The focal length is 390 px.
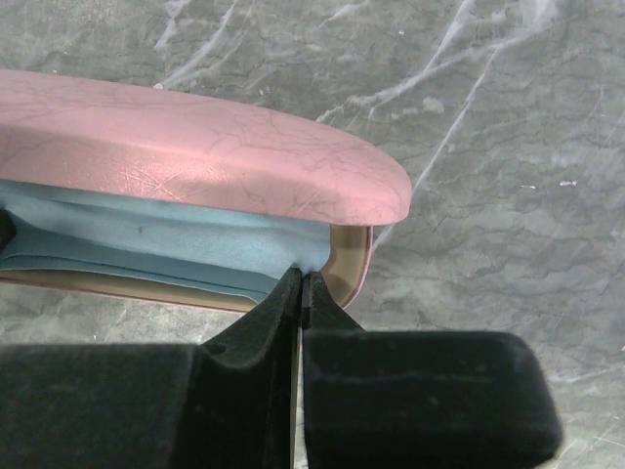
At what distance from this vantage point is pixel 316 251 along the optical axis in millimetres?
147

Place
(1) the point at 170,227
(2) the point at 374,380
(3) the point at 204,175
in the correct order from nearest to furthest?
(2) the point at 374,380, (3) the point at 204,175, (1) the point at 170,227

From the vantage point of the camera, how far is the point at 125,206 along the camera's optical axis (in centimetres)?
14.0

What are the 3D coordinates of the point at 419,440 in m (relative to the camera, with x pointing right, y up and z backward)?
(0.008, -0.017, -0.031)

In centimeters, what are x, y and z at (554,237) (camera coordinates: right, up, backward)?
(10.2, -0.3, -16.5)

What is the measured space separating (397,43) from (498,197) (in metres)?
0.075

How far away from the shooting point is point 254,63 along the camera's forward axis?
14.8 cm

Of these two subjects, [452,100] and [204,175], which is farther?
[452,100]

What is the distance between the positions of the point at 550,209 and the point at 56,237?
0.201 m

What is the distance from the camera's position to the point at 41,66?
5.76 inches

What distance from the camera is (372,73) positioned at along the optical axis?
0.150 metres

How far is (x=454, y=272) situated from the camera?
168 mm

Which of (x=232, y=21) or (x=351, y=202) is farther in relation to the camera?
(x=232, y=21)

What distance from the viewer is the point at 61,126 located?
0.290 feet

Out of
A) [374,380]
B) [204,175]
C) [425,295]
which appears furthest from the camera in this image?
[425,295]

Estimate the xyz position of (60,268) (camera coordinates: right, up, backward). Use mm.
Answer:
(-99, -14, -145)

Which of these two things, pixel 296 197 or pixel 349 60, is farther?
pixel 349 60

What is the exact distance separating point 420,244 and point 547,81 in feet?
0.270

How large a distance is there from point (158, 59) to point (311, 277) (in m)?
0.103

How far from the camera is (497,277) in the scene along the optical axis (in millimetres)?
169

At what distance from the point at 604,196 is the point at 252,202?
0.154m

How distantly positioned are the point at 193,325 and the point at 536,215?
157 mm

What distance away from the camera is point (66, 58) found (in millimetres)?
146
